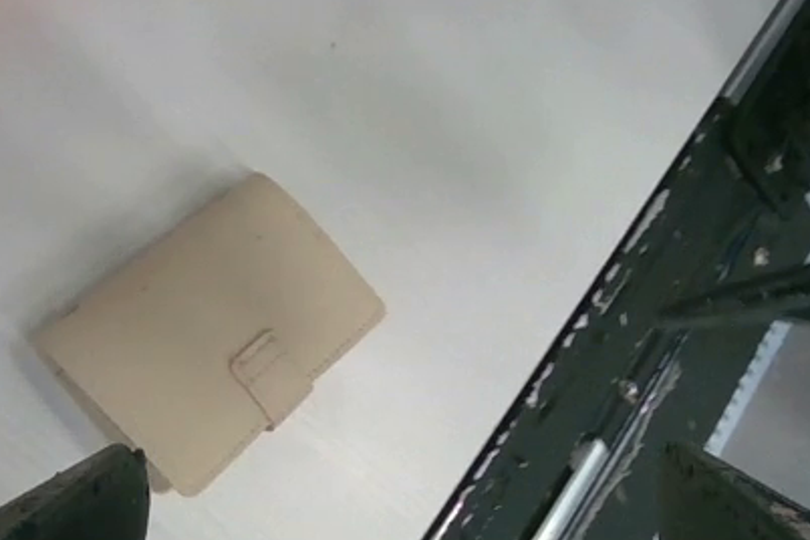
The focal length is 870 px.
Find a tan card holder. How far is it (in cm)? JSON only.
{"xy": [190, 349], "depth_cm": 30.4}
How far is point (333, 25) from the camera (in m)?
0.365
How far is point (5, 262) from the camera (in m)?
0.299
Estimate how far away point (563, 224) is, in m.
0.432
